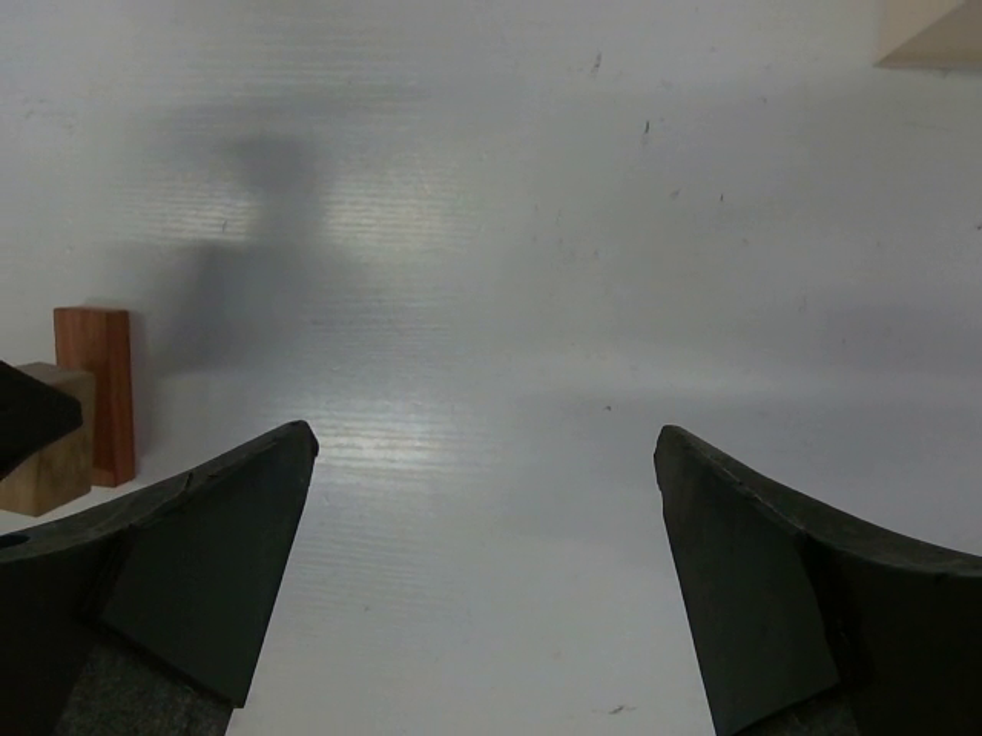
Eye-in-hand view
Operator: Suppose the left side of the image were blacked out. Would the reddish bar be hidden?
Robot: yes
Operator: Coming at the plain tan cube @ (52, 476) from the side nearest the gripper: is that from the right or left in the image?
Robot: right
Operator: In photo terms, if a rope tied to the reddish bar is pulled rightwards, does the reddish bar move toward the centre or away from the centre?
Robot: toward the centre
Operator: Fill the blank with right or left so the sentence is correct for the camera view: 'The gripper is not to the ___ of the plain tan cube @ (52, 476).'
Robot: left
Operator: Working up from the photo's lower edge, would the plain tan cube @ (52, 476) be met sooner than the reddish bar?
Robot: yes
